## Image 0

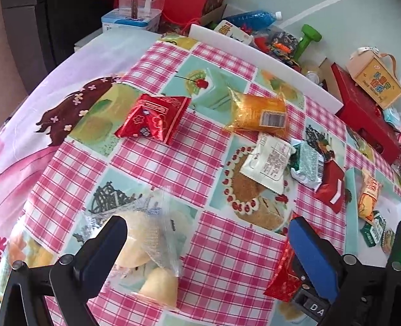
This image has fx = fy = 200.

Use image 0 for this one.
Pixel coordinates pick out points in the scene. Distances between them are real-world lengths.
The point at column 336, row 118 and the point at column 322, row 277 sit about 43 cm from each other.
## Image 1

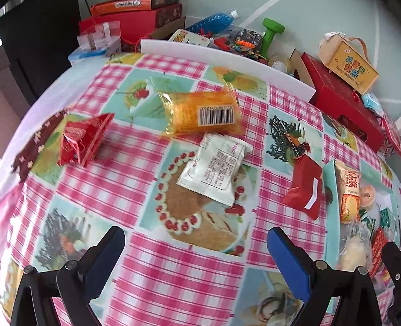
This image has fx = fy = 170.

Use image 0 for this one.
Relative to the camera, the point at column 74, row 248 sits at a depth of 16 cm.
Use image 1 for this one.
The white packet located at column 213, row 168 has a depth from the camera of 19 cm.
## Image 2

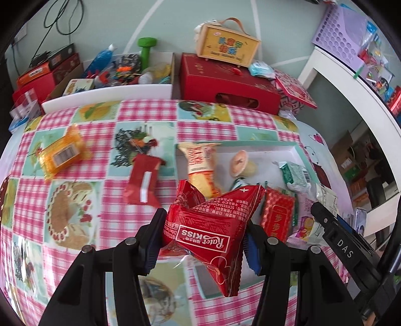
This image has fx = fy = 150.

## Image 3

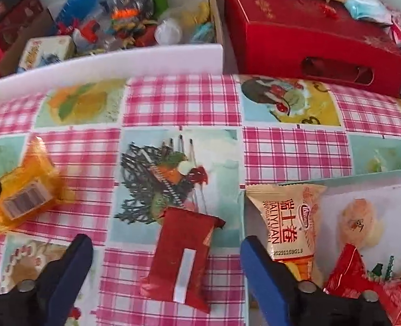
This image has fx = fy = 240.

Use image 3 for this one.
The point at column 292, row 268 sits 15 cm from the camera.
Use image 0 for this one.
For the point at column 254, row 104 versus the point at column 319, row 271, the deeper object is the point at column 254, row 104.
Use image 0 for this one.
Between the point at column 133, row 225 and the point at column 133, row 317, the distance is 10 cm.
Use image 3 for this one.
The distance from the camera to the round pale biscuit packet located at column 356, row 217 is 18 cm.
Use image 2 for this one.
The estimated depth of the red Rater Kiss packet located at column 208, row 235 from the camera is 8 cm.
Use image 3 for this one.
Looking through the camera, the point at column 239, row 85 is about 26 cm away.
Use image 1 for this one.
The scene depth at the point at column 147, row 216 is 17 cm.
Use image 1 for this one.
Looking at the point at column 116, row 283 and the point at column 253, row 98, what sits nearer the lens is the point at column 116, row 283.
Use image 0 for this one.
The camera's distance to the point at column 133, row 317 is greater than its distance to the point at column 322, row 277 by 8 cm.
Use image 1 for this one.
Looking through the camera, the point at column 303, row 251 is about 7 cm away.
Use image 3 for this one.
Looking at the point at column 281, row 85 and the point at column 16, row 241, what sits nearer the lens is the point at column 16, row 241.
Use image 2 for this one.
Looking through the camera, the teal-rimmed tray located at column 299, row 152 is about 31 cm away.
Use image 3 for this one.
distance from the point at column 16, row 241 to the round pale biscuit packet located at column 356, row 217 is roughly 33 cm
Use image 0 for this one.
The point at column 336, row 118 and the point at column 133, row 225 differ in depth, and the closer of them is the point at column 133, row 225.
